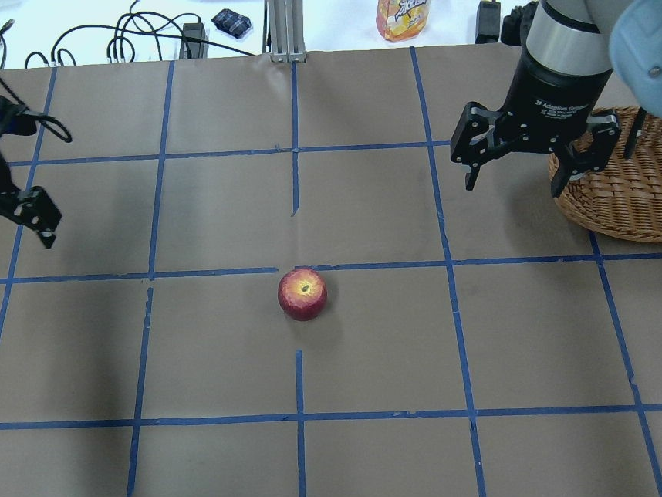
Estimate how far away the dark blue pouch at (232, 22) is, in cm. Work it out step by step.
Opposite edges: (216, 13), (248, 32)
Real span ~ 8.7 cm
Span in the image = sqrt((248 - 216)**2 + (32 - 13)**2) = 37 px
Focal length ~ 540 px
Distance from the camera = focal length * real span / span in the image = 540 * 8.7 / 37 = 127.0 cm
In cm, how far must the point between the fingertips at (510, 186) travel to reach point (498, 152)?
7.5
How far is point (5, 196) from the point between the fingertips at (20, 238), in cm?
10.9
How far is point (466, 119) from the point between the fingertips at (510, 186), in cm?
11.3
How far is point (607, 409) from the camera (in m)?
0.769
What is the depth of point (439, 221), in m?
0.904
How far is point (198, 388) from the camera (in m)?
0.808
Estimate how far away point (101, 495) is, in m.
0.755
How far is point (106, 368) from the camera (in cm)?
83.3
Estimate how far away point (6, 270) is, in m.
0.911
